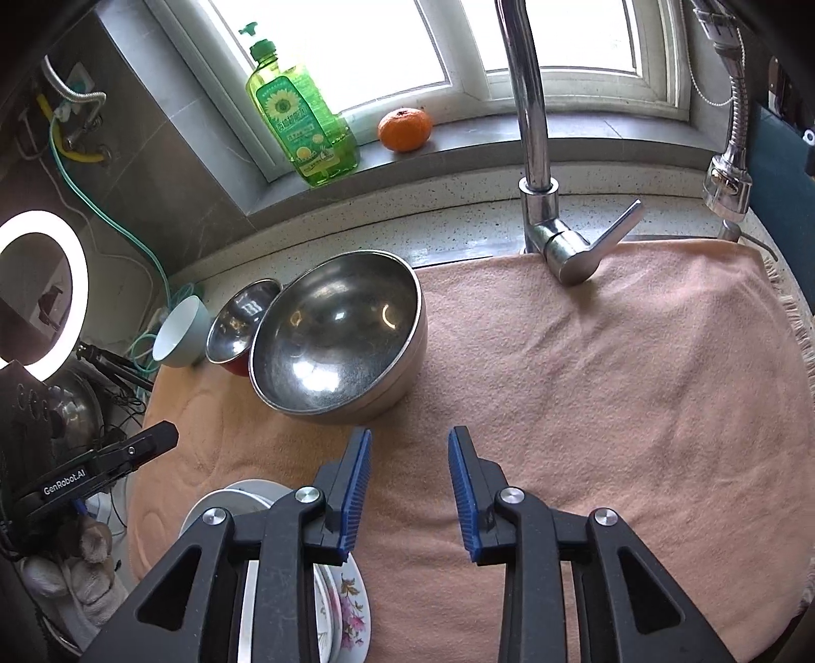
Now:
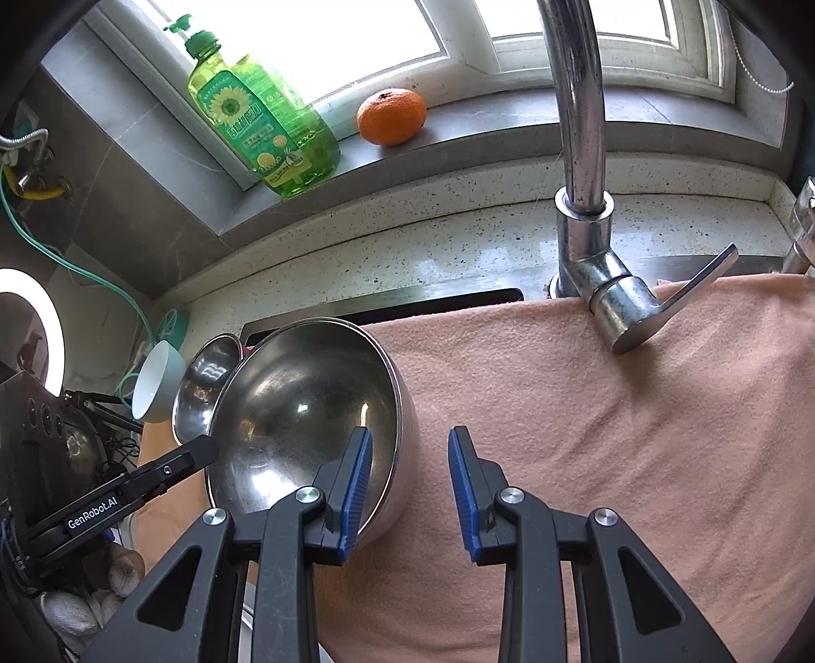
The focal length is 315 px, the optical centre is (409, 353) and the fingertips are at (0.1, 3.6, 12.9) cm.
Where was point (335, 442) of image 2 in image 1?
[361, 341]
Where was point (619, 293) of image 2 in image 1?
[562, 241]
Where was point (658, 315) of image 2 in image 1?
[589, 252]
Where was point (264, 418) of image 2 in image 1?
[306, 322]
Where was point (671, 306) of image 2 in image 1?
[598, 246]
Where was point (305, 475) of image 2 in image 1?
[334, 366]
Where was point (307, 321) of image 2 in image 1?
[347, 254]
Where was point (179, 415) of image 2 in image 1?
[211, 344]
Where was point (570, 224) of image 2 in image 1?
[528, 198]
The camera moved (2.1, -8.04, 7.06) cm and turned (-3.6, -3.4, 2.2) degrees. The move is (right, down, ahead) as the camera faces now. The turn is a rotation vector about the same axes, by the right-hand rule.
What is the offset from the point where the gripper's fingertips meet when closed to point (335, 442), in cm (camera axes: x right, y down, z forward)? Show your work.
In image 1: (361, 341)
Lens distortion: small
With the camera's turn undone = (361, 341) rotated by (3.6, 3.4, -2.2) degrees = (379, 323)
Shift in y = 323 − 442 = -119 px
Pixels from centre = 323 − 353 = -30 px
Depth = (focal length × move down − pixels from centre × move ahead) ÷ shift = (315 × (-8.04) − (-30) × 7.06) ÷ (-119) = (-2532.6 − (-211.8)) ÷ (-119) = -2320.8 ÷ (-119) = 19.5 cm
Right of the camera ≈ -4.8 cm
Down from the camera ≈ 5.8 cm
From the fingertips = (right, down, depth) − fingertips = (-4.8, 5.8, 19.5) − (0.1, 3.6, 12.9) = (-4.9, 2.2, 6.6) cm
Would closing now pinch that exact spot? no
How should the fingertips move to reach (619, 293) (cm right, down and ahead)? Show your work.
In image 1: (562, 241)
Lens distortion: too large to triangulate
Estimated depth ≈ 14.4 cm
Right of the camera ≈ 11.7 cm
Down from the camera ≈ -3.3 cm
From the fingertips = (right, down, depth) − fingertips = (11.7, -3.3, 14.4) − (0.1, 3.6, 12.9) = (11.6, -6.9, 1.5) cm
Would closing now pinch that exact spot? no
